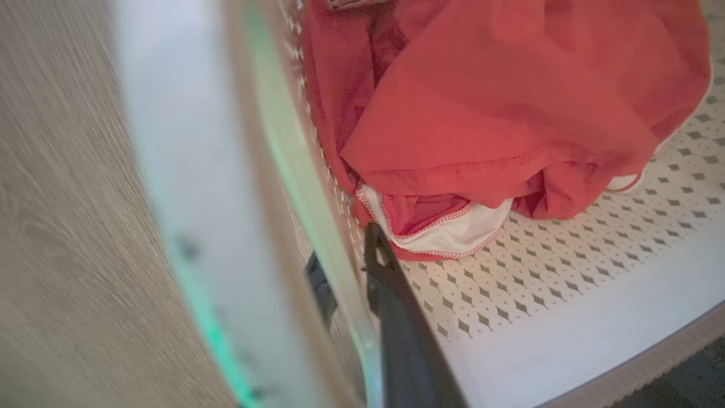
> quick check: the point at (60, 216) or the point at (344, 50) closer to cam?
point at (344, 50)
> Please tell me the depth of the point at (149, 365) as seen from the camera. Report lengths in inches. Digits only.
10.7
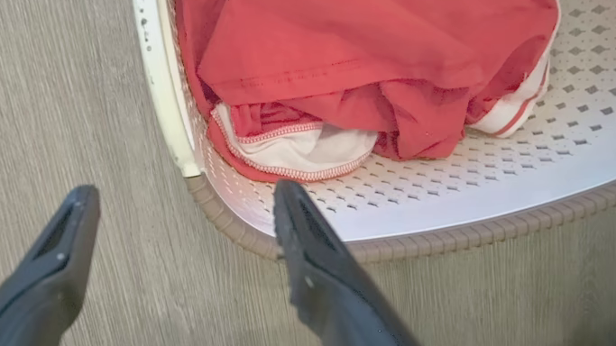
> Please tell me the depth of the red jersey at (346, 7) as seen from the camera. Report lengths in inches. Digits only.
10.4
